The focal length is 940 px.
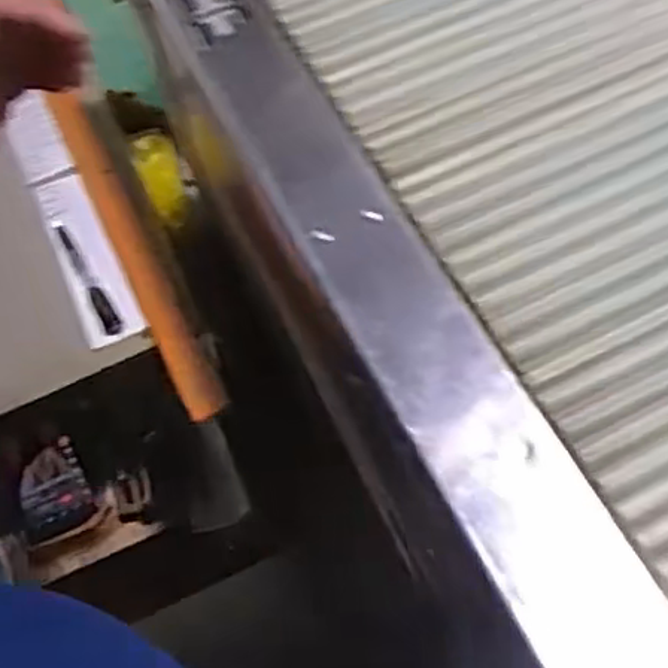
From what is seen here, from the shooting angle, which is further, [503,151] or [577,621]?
[503,151]

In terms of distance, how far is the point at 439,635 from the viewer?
52.88 inches

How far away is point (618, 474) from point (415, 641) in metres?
0.99

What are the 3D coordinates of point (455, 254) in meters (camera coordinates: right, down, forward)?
(0.065, -0.043, 0.501)

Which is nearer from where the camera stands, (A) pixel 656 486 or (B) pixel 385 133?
(A) pixel 656 486

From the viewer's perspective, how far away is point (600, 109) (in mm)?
545

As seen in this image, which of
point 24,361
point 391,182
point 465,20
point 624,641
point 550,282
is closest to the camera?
point 624,641

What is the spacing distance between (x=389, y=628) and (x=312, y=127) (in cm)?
95.8

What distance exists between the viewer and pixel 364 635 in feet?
4.45

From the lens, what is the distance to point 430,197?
529 millimetres

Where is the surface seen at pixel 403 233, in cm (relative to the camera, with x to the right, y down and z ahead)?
(3.8, -5.5, 51.3)

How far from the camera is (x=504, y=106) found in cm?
55.9

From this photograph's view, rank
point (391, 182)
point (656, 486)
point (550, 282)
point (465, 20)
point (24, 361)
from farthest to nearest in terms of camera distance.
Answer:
1. point (24, 361)
2. point (465, 20)
3. point (391, 182)
4. point (550, 282)
5. point (656, 486)

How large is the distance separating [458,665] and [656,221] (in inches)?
39.10

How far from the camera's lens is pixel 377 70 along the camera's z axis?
590 millimetres

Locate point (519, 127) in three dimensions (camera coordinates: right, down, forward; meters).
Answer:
(0.108, -0.121, 0.546)

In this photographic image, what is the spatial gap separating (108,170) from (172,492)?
339mm

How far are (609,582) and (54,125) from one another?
0.76 metres

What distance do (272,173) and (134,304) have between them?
311 millimetres

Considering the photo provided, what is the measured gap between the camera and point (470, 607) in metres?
1.32

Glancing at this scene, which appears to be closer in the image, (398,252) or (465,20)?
(398,252)

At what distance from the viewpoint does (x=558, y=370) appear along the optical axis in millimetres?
461

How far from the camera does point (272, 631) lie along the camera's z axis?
1.37 m
